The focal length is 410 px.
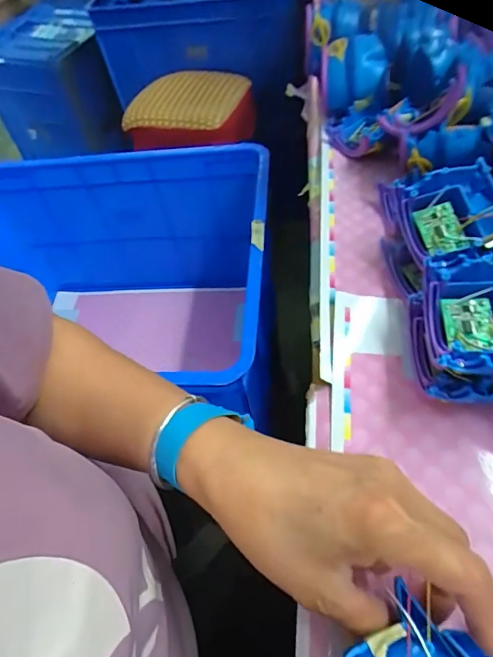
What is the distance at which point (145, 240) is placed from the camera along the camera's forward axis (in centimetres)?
90.0

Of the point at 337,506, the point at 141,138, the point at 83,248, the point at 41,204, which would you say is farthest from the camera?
the point at 141,138

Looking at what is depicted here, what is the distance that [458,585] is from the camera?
0.583ft

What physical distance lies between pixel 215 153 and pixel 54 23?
1.045m

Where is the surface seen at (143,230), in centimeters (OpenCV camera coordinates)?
(-22.0, -20.9, 87.8)

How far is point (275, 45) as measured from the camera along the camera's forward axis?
3.044ft

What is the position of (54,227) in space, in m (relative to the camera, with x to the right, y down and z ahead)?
(-0.416, -0.219, 0.891)

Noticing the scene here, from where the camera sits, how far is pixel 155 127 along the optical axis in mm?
1024

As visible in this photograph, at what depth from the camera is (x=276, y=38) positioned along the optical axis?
2.975ft

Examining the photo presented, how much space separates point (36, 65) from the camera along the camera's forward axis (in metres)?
1.244

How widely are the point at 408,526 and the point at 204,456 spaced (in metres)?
0.107

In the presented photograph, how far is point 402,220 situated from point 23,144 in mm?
1729

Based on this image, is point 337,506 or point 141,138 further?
point 141,138

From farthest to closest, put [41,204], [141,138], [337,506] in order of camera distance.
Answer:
[141,138] > [41,204] > [337,506]

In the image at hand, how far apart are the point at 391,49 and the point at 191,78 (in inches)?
29.26

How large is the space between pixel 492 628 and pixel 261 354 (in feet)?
2.367

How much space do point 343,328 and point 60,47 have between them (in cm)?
137.3

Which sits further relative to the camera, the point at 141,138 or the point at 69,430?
the point at 141,138

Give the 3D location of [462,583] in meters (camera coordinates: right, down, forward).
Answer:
(0.093, 0.110, 0.177)

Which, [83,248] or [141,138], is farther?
[141,138]

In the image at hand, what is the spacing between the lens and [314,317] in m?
0.370

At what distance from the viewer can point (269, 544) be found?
19.9cm

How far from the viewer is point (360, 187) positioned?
17.37 inches
